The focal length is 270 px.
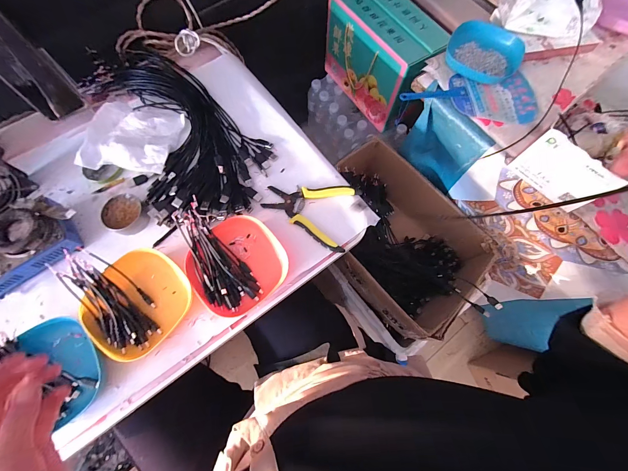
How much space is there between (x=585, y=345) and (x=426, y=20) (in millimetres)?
780

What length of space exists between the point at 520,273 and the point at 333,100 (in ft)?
2.492

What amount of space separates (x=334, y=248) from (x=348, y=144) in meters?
0.543

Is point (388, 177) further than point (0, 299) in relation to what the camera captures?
Yes

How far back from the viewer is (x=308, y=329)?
474 millimetres

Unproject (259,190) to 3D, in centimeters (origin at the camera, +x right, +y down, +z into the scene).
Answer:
(-9.6, -7.8, 46.8)

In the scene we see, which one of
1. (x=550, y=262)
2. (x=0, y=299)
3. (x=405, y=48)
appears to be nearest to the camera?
(x=0, y=299)

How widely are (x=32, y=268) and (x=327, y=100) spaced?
2.788ft

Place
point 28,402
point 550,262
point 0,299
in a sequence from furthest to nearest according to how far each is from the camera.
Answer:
point 550,262 → point 0,299 → point 28,402

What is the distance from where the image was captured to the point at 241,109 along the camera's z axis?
1.735 ft

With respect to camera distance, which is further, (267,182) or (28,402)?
(267,182)

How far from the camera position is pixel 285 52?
84.5cm

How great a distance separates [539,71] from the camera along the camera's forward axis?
0.530 metres

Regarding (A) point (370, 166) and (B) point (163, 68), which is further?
(A) point (370, 166)

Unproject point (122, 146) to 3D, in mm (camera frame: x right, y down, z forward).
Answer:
(-338, -157, 470)

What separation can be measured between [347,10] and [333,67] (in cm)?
19.3

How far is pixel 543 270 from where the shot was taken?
55.0 centimetres

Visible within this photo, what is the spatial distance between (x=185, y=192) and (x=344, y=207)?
0.268 m

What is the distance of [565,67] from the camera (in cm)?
50.7

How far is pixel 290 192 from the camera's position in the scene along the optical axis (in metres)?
0.471

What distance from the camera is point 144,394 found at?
0.372 meters

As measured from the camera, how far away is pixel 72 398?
1.198 feet

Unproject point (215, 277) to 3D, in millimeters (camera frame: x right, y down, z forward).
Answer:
(-146, 63, 397)
